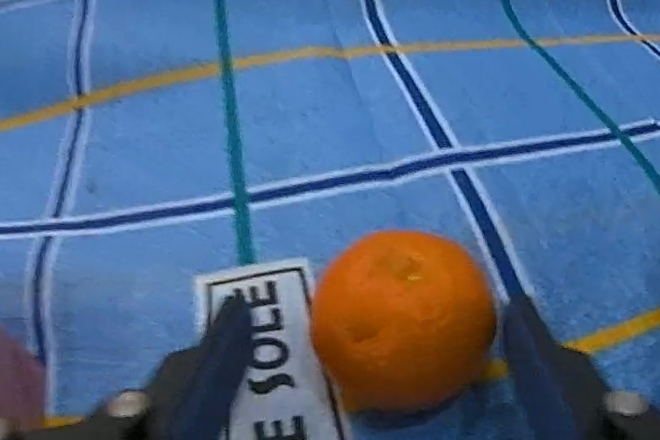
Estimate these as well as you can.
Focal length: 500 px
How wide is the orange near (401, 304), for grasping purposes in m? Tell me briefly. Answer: To fit around the orange near (401, 304), the fingers should spread 0.045 m.
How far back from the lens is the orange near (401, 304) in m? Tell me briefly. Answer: The orange near (401, 304) is at a depth of 0.111 m.
